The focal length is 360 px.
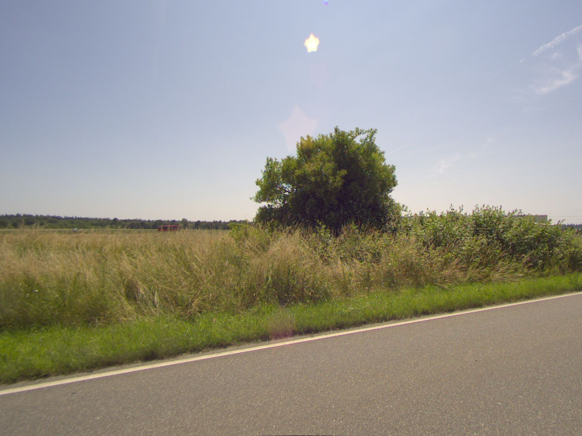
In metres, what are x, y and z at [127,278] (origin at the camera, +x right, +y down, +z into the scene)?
(-3.15, 1.13, 7.06)

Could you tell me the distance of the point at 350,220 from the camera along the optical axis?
13.8 metres

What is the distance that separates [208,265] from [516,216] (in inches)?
483

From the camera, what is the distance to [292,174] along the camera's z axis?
1580 centimetres

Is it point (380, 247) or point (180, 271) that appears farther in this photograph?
point (380, 247)

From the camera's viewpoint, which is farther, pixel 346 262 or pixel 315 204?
pixel 315 204

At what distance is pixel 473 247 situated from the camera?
36.7ft

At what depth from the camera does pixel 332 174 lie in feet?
46.6

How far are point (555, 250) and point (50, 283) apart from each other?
16.7m

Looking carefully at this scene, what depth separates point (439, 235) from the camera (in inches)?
474

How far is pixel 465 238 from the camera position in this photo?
38.0ft

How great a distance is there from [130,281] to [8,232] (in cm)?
731

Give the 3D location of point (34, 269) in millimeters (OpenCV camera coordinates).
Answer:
(-3909, 757, 5623)

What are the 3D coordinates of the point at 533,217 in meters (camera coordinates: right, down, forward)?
(10.52, -0.05, 15.15)

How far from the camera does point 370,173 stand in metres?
15.4

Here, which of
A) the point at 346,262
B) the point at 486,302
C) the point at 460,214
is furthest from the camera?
the point at 460,214

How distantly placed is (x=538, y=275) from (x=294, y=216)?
8.73m

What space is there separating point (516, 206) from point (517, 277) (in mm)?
5058

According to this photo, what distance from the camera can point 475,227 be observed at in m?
12.9

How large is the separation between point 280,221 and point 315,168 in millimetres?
2735

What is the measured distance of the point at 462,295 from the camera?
7531mm

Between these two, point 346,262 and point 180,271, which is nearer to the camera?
point 180,271

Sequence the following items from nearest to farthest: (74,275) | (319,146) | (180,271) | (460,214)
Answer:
(74,275)
(180,271)
(460,214)
(319,146)
